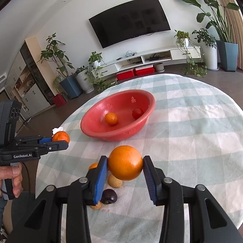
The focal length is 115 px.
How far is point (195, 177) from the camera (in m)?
0.15
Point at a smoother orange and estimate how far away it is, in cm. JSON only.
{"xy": [125, 162], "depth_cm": 10.6}
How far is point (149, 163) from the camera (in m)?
0.10
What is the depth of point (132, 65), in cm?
191.9
